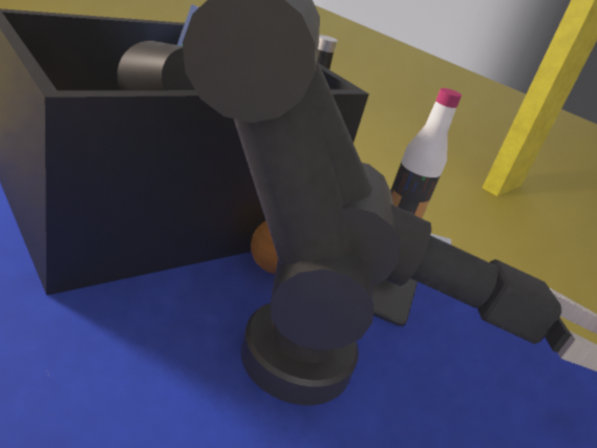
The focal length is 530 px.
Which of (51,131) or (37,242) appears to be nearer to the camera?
(51,131)

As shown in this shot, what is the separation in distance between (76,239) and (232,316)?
18.4 cm

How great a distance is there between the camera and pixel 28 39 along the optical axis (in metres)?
0.629

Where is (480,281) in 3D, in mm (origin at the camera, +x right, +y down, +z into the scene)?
(168, 53, 497)

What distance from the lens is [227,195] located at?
619mm

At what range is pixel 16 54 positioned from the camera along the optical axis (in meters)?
0.502

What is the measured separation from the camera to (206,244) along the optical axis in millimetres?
645

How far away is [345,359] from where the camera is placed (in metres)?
0.530

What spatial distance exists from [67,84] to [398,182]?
1.556ft

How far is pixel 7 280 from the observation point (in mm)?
555

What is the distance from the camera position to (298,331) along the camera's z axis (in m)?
0.473

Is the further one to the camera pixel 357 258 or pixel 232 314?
pixel 232 314

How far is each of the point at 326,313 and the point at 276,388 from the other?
10.0 centimetres

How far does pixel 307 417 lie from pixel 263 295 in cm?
17.0

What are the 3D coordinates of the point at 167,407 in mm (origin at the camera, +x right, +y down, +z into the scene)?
(-117, 164, 476)

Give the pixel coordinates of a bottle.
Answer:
(425, 157)

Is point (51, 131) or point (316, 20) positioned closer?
point (316, 20)

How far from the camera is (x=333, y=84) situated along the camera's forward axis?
69.2 centimetres
